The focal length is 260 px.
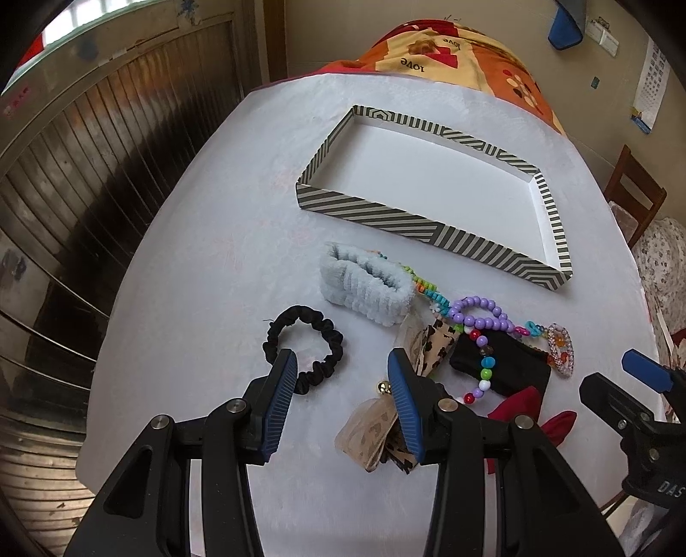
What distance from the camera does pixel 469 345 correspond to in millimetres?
192

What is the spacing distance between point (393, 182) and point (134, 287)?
33.3cm

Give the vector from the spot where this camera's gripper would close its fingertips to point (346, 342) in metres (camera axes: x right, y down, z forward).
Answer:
(0.003, 0.011, 0.084)

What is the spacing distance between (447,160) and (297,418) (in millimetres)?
387

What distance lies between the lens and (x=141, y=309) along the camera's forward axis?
21.3 centimetres

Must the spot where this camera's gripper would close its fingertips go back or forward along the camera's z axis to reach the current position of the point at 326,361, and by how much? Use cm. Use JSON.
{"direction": "forward", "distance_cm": 6.7}

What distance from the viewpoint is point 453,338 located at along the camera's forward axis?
19.8cm

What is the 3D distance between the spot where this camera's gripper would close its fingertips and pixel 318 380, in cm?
7.5

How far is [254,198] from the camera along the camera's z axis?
28.5cm

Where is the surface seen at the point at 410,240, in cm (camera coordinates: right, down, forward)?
(7.0, -4.9, 26.7)

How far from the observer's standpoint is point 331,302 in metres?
0.227

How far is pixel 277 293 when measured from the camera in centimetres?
23.1

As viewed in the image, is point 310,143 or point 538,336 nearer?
point 538,336

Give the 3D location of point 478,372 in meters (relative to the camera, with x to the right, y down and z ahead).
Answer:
(0.109, 0.069, 0.184)

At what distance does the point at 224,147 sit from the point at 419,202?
299 millimetres

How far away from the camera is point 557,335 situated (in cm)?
21.6

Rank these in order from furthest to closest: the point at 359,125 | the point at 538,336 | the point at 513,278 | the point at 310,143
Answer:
the point at 359,125
the point at 310,143
the point at 513,278
the point at 538,336

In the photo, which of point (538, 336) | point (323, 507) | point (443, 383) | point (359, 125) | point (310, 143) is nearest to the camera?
point (323, 507)

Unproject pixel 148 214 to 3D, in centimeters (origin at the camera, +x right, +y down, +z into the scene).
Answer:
(-34.7, -13.0, 36.2)

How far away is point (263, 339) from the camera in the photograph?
211mm

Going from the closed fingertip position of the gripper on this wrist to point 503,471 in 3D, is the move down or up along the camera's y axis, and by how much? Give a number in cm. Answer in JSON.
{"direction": "down", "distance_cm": 2.1}

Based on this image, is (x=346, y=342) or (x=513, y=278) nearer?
(x=346, y=342)

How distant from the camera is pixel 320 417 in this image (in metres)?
0.185

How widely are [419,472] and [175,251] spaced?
31.9 cm

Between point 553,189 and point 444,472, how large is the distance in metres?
0.540

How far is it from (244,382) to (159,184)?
410 millimetres

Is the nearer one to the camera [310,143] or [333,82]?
[310,143]
